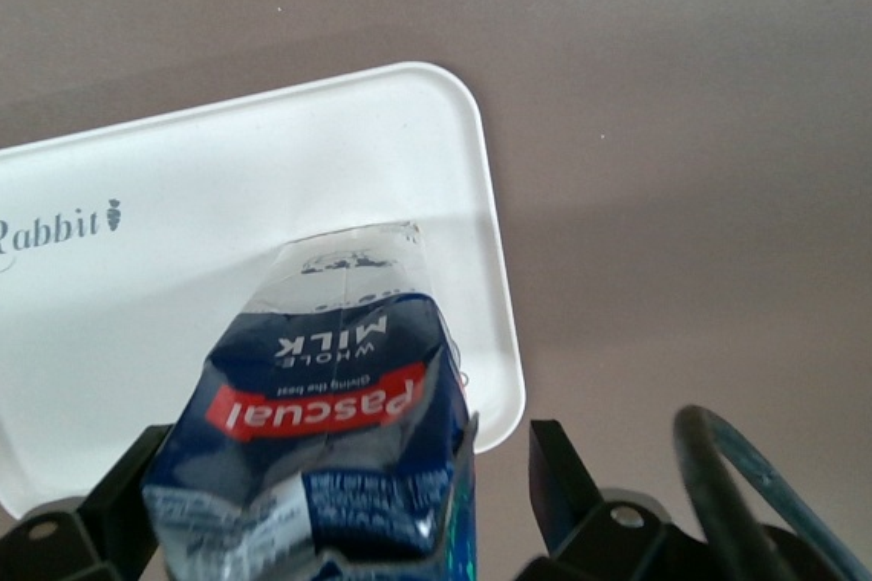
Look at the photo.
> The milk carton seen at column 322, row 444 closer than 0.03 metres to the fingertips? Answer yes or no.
no
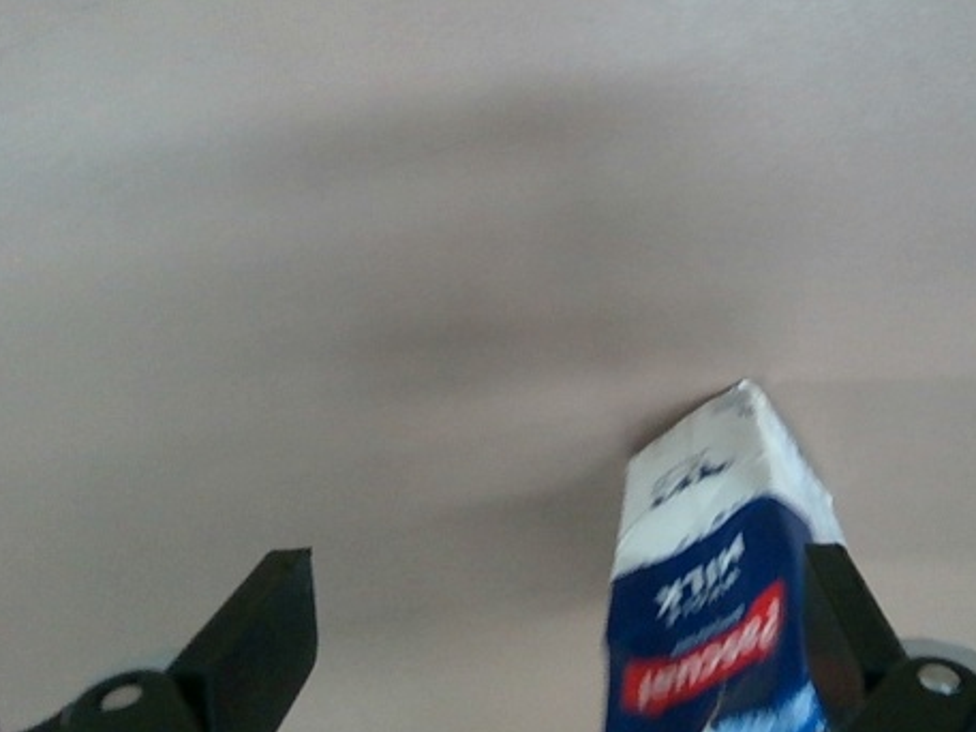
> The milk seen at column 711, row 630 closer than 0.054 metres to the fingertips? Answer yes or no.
no
